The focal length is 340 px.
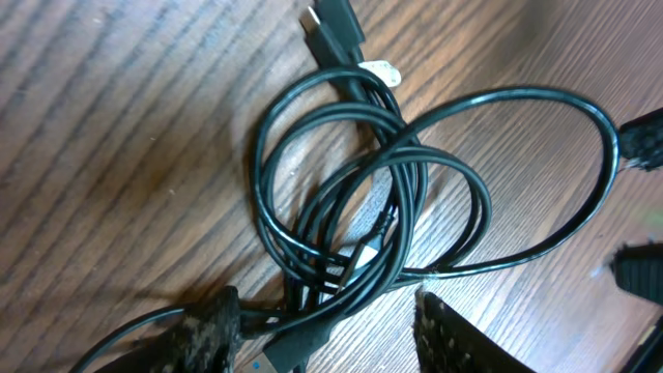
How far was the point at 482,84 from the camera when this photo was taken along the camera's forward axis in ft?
0.546

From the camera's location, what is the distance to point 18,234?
11.2cm

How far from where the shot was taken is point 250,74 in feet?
0.414

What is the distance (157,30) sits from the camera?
0.112 metres

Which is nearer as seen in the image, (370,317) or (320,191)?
(320,191)

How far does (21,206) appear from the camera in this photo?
11.0 cm

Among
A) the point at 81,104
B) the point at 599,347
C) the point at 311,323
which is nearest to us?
the point at 81,104

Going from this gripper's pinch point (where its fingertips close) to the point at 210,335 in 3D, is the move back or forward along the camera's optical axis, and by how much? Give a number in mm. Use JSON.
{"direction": "back", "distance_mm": 23}

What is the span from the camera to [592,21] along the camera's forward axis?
183 millimetres

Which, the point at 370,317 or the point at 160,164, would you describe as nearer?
the point at 160,164

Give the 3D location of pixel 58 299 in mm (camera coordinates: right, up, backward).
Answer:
(-99, -41, -121)

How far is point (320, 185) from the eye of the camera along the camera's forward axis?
0.146m

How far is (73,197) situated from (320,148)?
91 millimetres

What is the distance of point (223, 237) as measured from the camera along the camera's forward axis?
137 millimetres

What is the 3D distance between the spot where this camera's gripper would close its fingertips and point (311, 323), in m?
0.052

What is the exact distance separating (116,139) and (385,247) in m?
0.109

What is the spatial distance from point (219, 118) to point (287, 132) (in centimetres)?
2.6

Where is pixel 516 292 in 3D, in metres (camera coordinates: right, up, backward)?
(0.119, -0.068, -0.216)

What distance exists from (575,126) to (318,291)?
179 mm

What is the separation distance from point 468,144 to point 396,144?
6.1 centimetres

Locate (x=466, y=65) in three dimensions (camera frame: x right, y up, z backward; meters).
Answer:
(0.064, 0.058, -0.160)

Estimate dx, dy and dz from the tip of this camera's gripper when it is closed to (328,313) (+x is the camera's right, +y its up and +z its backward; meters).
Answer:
(-0.001, -0.019, -0.046)

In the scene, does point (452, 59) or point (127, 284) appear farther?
point (452, 59)

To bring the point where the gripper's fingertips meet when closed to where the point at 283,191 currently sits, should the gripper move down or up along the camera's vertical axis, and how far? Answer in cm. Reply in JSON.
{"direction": "up", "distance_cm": 3.2}

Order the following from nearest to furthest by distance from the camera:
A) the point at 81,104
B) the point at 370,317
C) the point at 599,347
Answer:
1. the point at 81,104
2. the point at 370,317
3. the point at 599,347

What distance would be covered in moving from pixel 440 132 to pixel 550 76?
7.6 cm

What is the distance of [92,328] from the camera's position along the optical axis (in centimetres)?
12.7
